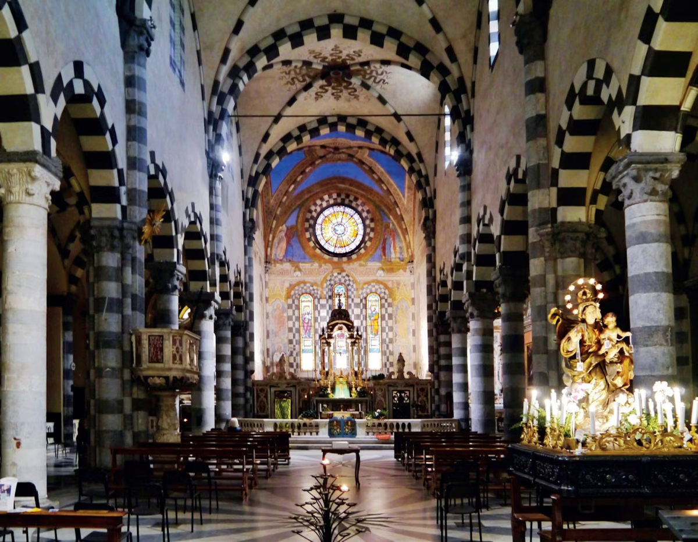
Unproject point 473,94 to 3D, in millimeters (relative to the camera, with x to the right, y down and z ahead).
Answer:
(3671, -5219, 25516)

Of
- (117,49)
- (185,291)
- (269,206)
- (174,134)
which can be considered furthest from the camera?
(269,206)

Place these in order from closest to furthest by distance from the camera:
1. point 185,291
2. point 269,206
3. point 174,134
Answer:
1. point 174,134
2. point 185,291
3. point 269,206

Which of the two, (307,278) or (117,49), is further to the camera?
(307,278)

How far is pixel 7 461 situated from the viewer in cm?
1179

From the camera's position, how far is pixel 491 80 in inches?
890

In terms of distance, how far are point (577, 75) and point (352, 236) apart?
1206 inches

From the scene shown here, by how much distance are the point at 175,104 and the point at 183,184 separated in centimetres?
200

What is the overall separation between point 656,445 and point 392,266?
119 ft

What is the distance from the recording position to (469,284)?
83.0 ft

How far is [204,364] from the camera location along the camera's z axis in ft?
84.3

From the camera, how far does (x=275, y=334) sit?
145 ft

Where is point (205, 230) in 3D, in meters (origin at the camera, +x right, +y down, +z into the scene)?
(-4.17, -1.17, 25.02)

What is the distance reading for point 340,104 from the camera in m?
33.9

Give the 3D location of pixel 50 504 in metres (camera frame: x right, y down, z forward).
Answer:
(-4.10, 3.21, 11.88)

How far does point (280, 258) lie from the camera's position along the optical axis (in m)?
44.6

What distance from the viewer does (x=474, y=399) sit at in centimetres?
2611

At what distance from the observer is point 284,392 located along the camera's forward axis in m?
38.4

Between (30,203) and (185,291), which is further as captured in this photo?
(185,291)

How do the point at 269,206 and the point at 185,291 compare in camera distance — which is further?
the point at 269,206

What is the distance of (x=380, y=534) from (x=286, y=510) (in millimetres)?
2741

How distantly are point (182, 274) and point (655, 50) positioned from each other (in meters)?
12.8

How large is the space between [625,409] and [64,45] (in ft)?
32.8
